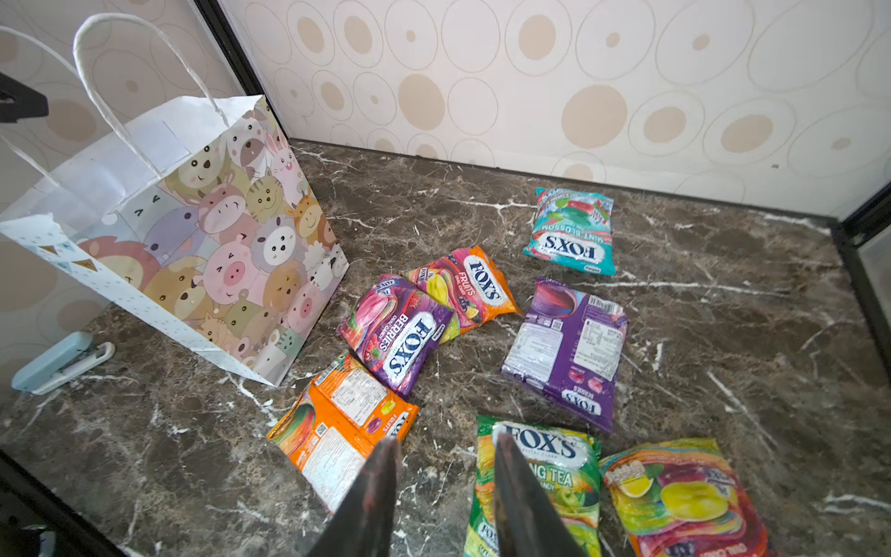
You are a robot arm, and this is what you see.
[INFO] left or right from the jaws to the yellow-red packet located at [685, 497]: right
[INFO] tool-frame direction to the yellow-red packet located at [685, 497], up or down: down
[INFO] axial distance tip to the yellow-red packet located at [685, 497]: 11cm
